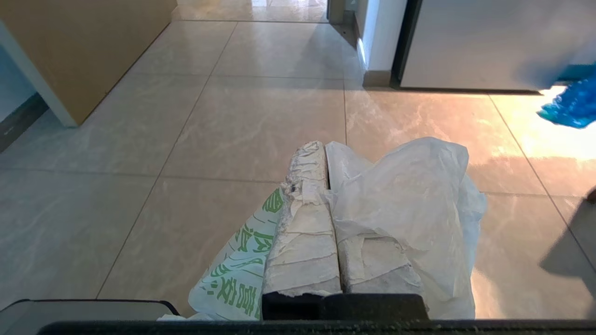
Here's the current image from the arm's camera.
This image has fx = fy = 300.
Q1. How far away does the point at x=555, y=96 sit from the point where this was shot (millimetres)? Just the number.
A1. 1274

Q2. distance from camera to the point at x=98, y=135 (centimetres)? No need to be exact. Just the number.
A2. 112

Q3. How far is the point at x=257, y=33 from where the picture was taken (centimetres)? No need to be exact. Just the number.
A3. 170

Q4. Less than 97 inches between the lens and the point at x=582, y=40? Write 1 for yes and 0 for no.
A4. 1

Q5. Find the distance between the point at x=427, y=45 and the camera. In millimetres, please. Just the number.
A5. 1146

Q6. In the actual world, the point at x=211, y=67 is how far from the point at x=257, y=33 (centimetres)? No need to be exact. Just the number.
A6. 42

